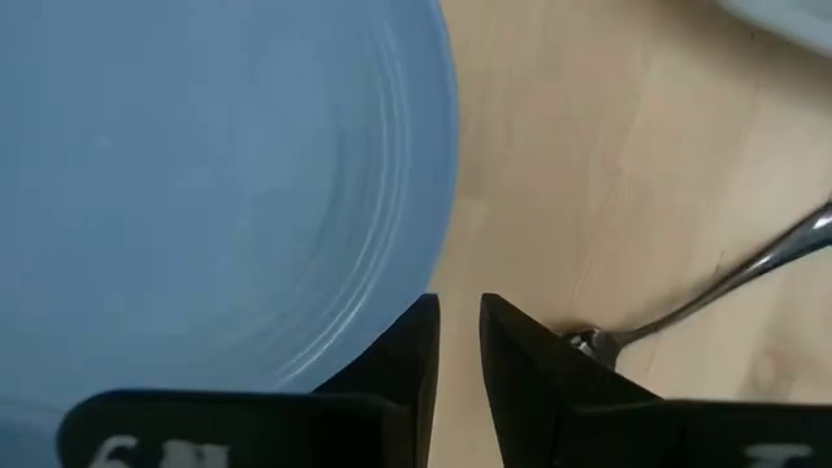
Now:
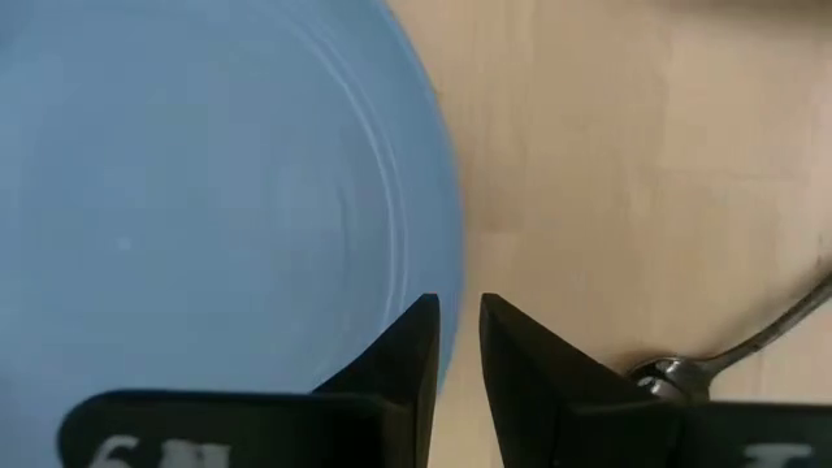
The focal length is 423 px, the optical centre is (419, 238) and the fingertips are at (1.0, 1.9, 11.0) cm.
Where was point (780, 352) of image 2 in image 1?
[673, 336]
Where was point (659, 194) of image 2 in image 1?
[613, 192]
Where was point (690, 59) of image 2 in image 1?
[662, 80]
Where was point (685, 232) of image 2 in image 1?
[626, 228]
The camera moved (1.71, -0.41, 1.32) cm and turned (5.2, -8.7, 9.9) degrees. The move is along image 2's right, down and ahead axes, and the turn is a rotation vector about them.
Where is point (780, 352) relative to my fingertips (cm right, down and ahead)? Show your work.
Match in image 1: (673, 336)
Lens distortion: small
Corrected for the turn = (673, 336) rotated by (-5.2, 8.7, -9.9) degrees = (796, 333)
Disparity in y = 333 − 352 = -19 px
Pixels from centre = 333 − 238 = 95 px
Depth = (focal length × move down − pixels from centre × move ahead) ÷ disparity = (423 × (-0.41) − 95 × 1.32) ÷ (-19) = (-173.43 − 125.4) ÷ (-19) = -298.83 ÷ (-19) = 15.7 cm
Right of the camera ≈ 13.6 cm
Down from the camera ≈ 4.3 cm
From the fingertips = (right, down, depth) − fingertips = (13.6, 4.3, 15.7) − (1.0, 1.9, 11.0) = (12.6, 2.4, 4.7) cm
Between the fingers? no
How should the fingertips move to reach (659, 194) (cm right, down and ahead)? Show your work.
Match in image 1: (613, 192)
Lens distortion: small, but the point shifts too little to triangulate reliably
Depth ≈ 15.1 cm
Right of the camera = (x − centre x) × depth ÷ focal length = (659 − 419) × 15.1 ÷ 423 = 8.6 cm
Down from the camera = (y − centre y) × depth ÷ focal length = (194 − 238) × 15.1 ÷ 423 = -1.6 cm
From the fingertips = (right, down, depth) − fingertips = (8.6, -1.6, 15.1) − (1.0, 1.9, 11.0) = (7.6, -3.5, 4.1) cm
Between the fingers? no
